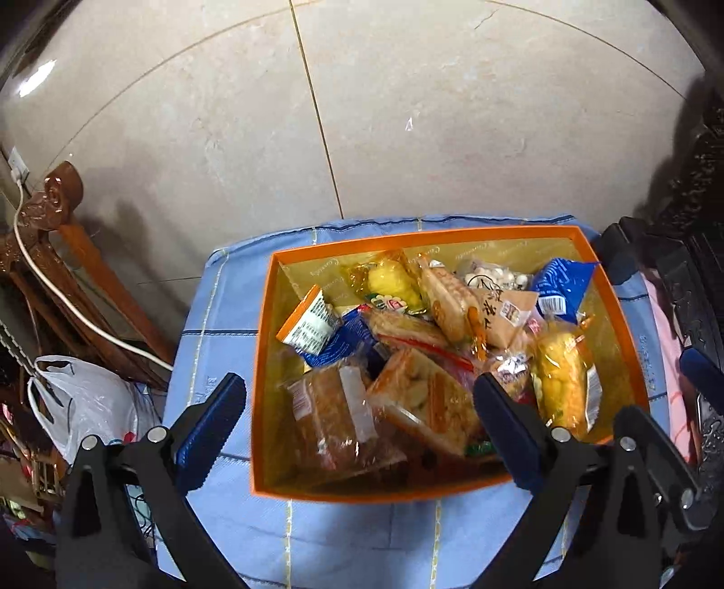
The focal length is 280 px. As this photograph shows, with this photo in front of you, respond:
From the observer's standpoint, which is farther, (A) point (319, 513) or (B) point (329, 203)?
(B) point (329, 203)

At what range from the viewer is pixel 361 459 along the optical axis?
0.165 meters

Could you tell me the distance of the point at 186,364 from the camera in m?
0.335

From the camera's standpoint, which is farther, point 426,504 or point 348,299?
point 348,299

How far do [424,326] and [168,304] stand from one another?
2.268ft

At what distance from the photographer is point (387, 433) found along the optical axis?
0.166 meters

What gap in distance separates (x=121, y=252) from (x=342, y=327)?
0.531 metres

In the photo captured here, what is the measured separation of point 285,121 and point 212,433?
29.1cm

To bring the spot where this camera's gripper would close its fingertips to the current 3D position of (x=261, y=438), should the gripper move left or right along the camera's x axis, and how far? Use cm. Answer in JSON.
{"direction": "left", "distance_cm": 7.2}

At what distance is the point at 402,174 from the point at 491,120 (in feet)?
0.415

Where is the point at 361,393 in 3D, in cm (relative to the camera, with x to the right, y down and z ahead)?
(0.2, 6.3, 17.9)

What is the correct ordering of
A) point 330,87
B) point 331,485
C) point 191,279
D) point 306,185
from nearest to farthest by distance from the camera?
point 331,485 < point 330,87 < point 306,185 < point 191,279

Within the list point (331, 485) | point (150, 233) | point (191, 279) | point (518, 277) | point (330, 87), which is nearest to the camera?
point (331, 485)

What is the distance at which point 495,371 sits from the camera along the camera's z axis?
19.8cm

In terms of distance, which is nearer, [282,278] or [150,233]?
[282,278]

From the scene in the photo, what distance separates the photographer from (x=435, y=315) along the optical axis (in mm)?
230

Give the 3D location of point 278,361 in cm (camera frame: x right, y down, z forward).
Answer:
(-7.2, 5.6, 24.2)

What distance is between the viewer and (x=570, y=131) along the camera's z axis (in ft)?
0.685

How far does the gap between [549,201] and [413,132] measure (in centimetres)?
22.0

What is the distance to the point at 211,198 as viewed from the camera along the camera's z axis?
0.338 m

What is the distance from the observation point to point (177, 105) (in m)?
0.207

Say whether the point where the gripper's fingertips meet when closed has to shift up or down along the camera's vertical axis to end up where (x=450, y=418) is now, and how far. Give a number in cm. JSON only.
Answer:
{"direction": "down", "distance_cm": 4.4}

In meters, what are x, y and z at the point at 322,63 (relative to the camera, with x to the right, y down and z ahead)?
(-0.034, -0.220, 0.190)

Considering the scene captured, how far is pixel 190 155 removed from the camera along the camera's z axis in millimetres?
271

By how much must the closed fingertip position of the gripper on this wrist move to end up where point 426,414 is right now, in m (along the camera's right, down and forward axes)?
(0.043, 0.038, 0.031)

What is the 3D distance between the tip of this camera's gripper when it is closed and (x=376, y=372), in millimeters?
62

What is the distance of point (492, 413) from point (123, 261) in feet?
2.291
